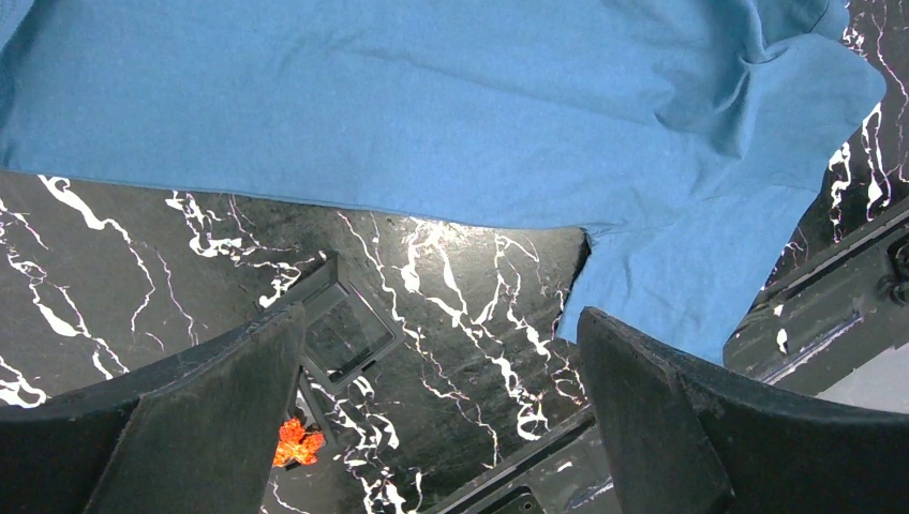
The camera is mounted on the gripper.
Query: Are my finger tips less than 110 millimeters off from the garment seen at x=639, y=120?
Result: no
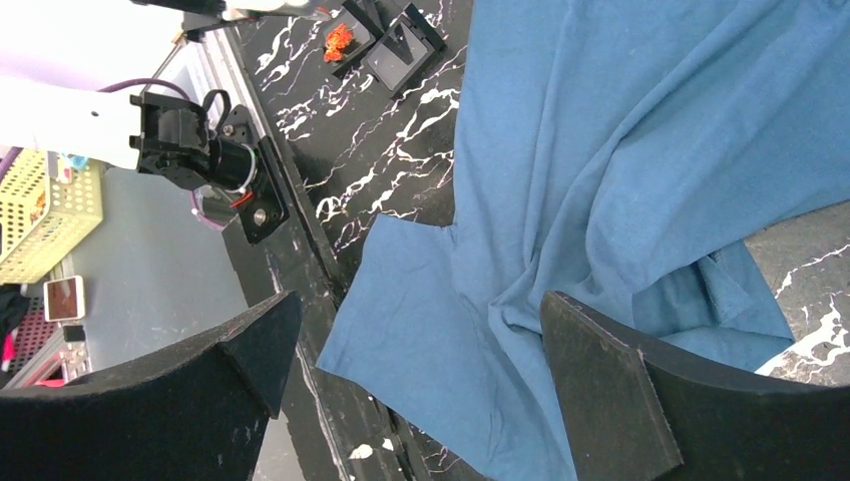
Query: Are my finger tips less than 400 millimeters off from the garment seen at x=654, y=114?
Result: yes
